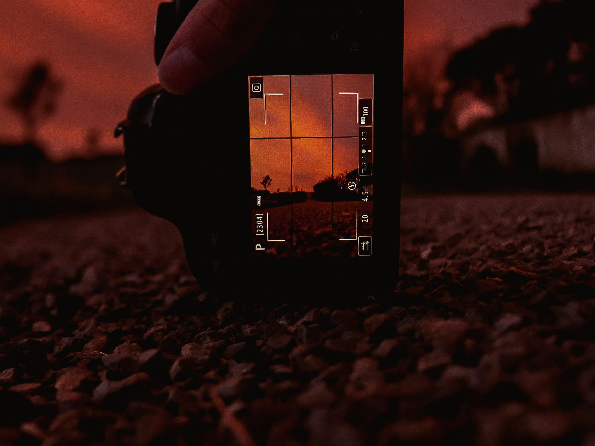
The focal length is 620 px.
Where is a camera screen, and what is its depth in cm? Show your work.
Pixel: (310, 163)
Endpoints: (308, 74), (313, 253)
Size in pixels = √((313 - 308)² + (253 - 74)²) = 179 px
Actual size ≈ 6.5 cm
Depth = focal length · actual size / size in pixels = 620 · 6.5 / 179 = 22.5 cm
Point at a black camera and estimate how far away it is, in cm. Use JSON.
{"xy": [282, 138], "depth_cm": 22.5}
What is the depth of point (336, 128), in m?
0.221
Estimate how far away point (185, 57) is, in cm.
21.6
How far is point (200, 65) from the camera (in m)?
0.216
